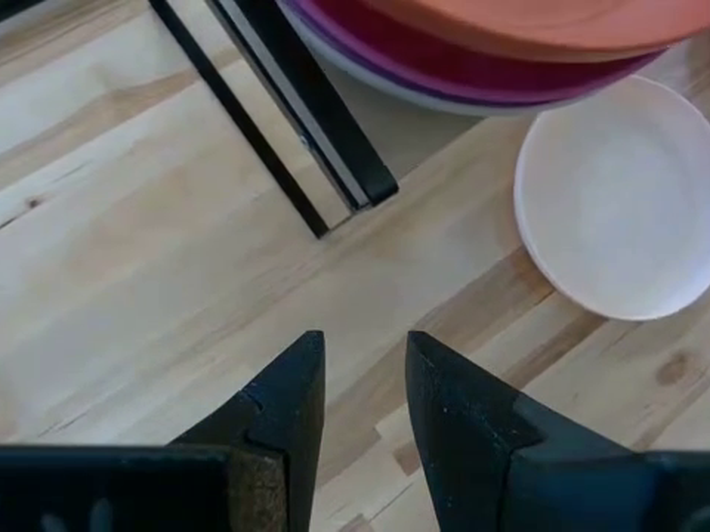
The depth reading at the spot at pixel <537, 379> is 36.5 centimetres.
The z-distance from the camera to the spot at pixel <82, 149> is 30.3 centimetres.
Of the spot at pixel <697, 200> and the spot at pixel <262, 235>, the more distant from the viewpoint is the spot at pixel <697, 200>.
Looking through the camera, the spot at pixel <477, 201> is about 36.4 centimetres away.
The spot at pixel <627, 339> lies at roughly 38.5 centimetres from the camera.
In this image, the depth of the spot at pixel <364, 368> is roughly 33.6 centimetres.
